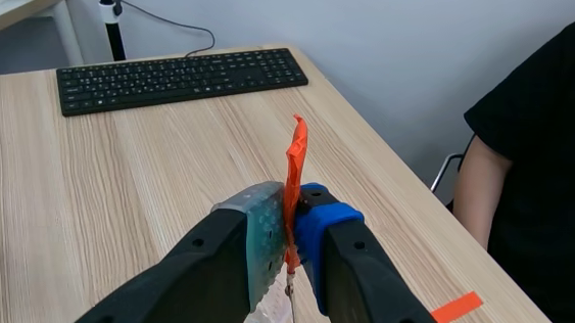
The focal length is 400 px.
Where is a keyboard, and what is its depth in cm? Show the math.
Pixel: (178, 78)
Edge pixels: (59, 93), (298, 64)
Size in pixels = √((298 - 59)² + (93 - 64)²) = 241 px
Physical size ≈ 42.1 cm
Depth = focal length × physical size / size in pixels = 400 × 42.1 / 241 = 69.9 cm
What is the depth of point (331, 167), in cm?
63.5
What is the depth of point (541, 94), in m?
0.624
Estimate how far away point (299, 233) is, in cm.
11.9
